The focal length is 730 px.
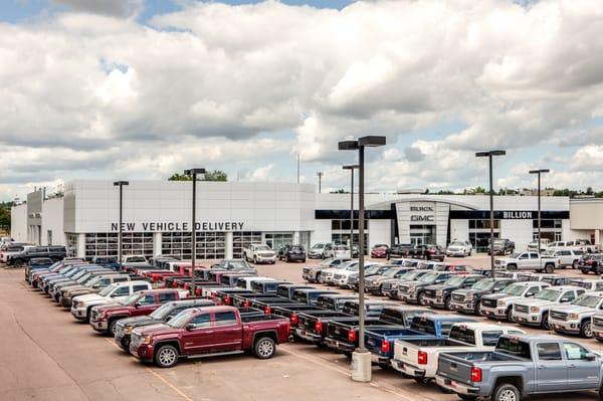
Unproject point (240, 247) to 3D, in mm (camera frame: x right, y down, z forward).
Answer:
(-5829, 4528, 70000)

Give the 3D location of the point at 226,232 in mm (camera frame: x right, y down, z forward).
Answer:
(-7101, 3050, 69250)

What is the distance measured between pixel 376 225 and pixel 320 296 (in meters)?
52.3

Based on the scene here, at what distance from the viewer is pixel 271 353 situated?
68.8 ft

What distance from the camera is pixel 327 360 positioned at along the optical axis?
69.2ft

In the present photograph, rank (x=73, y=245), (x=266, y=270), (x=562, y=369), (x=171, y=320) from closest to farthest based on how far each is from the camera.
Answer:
(x=562, y=369)
(x=171, y=320)
(x=266, y=270)
(x=73, y=245)

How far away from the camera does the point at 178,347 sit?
1962cm

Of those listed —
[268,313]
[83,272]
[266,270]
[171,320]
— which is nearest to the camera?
[171,320]

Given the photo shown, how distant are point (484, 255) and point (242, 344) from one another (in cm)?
6105

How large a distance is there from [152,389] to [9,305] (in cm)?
1988

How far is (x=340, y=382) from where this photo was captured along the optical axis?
18.0 meters

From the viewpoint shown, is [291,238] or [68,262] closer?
[68,262]

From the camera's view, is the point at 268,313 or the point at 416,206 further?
the point at 416,206

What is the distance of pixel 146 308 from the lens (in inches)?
995

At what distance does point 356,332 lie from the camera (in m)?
19.8

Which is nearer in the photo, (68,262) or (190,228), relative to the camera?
(68,262)

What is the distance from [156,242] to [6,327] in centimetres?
3983

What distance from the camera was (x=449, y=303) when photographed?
33281mm

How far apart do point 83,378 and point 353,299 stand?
10.4 metres

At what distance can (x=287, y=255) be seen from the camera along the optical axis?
6481 cm

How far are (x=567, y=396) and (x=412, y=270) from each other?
2331 cm

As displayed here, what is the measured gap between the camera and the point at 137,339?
774 inches

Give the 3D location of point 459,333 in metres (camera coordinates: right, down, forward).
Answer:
(4.20, 3.52, 19.39)
